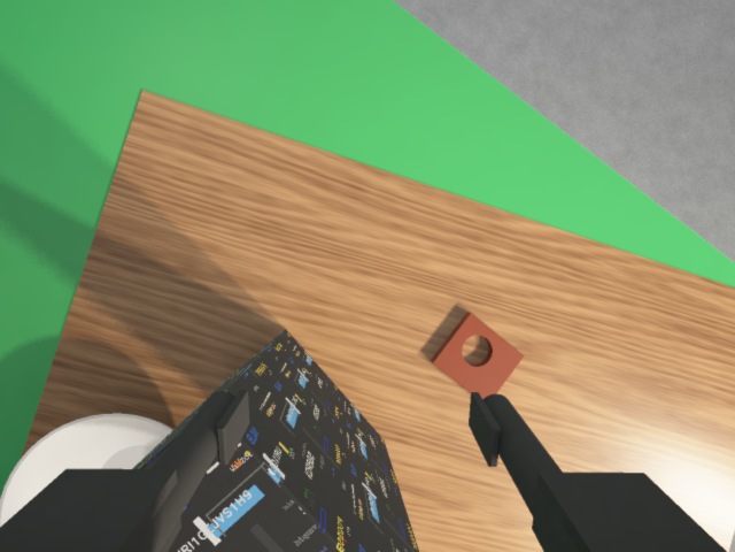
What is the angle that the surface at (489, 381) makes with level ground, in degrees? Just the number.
0
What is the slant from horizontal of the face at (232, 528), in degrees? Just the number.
0
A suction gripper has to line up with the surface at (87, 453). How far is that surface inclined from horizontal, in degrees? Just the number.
39
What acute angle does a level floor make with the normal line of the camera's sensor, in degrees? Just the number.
85
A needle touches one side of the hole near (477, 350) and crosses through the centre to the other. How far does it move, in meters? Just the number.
0.027
